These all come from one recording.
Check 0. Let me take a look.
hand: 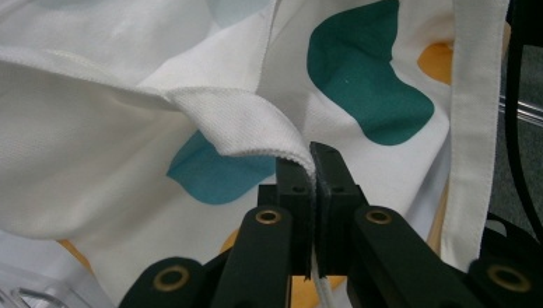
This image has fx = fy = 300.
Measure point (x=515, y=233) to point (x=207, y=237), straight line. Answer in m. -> 0.366 m
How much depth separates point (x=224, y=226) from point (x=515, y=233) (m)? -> 0.162 m
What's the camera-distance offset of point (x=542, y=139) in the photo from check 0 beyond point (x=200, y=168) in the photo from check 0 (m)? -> 0.877 m
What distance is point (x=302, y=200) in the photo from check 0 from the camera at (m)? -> 0.079 m
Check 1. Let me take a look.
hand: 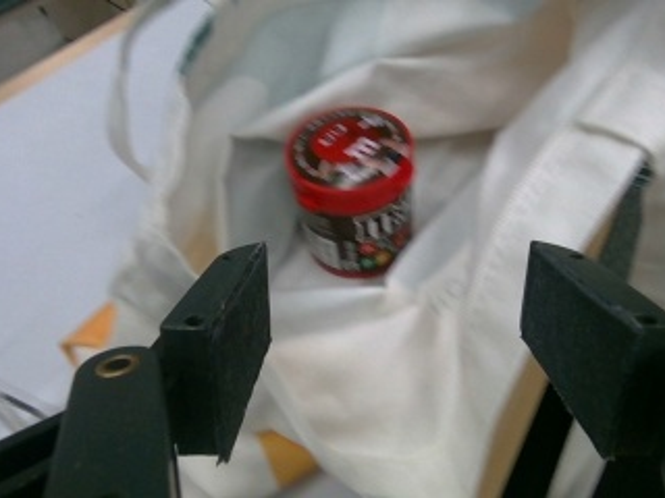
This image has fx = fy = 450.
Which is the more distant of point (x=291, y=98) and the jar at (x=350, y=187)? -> point (x=291, y=98)
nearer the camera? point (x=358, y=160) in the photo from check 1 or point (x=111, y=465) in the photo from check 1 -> point (x=111, y=465) in the photo from check 1
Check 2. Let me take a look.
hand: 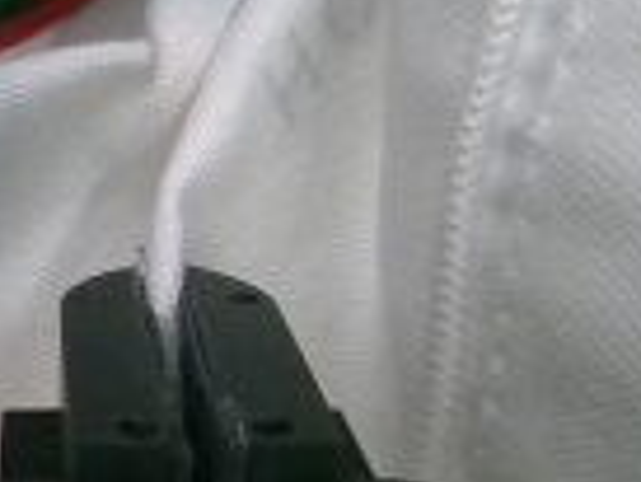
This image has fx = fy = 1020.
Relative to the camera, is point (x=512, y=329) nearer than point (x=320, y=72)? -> yes
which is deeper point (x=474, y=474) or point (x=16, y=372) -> point (x=16, y=372)
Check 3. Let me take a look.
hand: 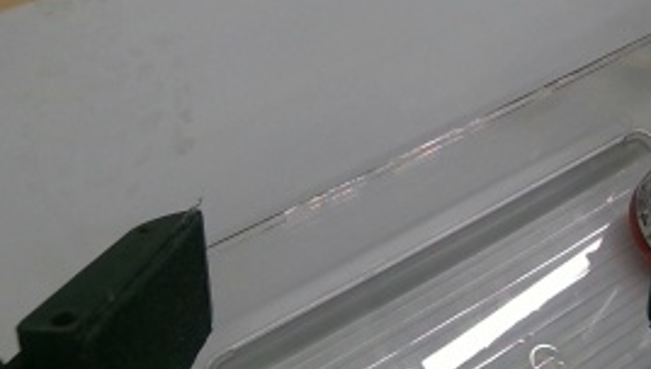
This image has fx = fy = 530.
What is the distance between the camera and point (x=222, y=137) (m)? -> 0.302 m
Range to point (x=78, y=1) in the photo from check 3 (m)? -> 0.385 m
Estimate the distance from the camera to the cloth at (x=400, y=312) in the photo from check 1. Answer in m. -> 0.206 m
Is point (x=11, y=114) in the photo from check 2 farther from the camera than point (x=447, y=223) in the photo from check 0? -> no
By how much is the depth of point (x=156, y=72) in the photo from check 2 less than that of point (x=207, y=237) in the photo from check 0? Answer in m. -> 0.050 m
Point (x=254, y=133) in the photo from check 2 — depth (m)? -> 0.119 m
